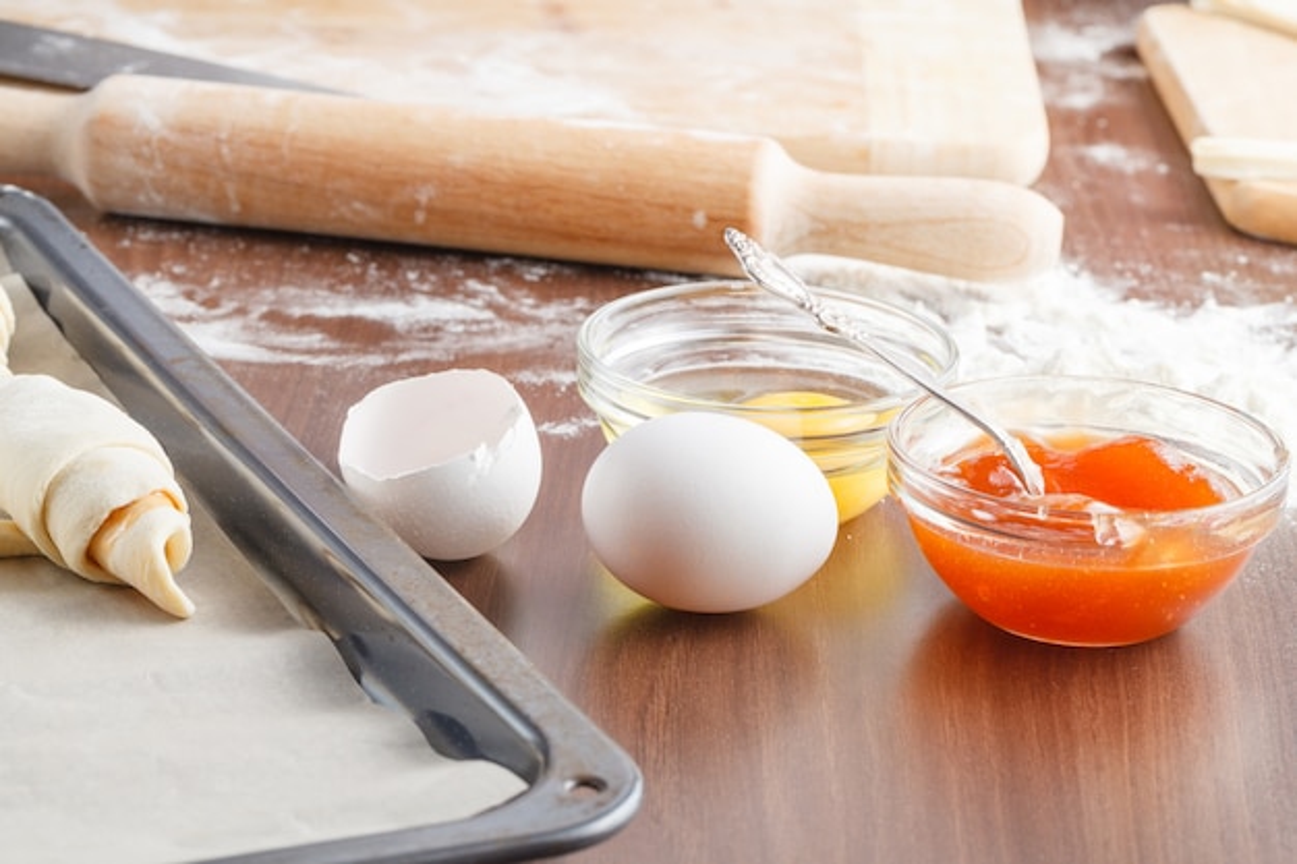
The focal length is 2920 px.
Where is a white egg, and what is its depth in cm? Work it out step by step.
Pixel: (707, 512)
Edges: (583, 496), (836, 529)
Size in pixels = √((836 - 583)² + (529 - 496)²) = 255 px
Real size ≈ 5.7 cm
Distance from the camera = focal length × real size / size in pixels = 2920 × 5.7 / 255 = 65.3 cm
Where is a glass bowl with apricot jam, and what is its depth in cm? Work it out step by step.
Pixel: (1092, 510)
Edges: (898, 498), (1283, 506)
Size in pixels = √((1283 - 898)² + (506 - 498)²) = 385 px
Real size ≈ 8.6 cm
Distance from the camera = focal length × real size / size in pixels = 2920 × 8.6 / 385 = 65.2 cm
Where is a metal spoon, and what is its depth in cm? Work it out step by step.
Pixel: (850, 332)
Edges: (726, 237), (1041, 477)
Size in pixels = √((1041 - 726)² + (477 - 237)²) = 396 px
Real size ≈ 9.6 cm
Distance from the camera = focal length × real size / size in pixels = 2920 × 9.6 / 396 = 70.8 cm
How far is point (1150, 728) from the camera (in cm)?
63.0
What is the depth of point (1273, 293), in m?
0.911
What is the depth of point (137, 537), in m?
0.629
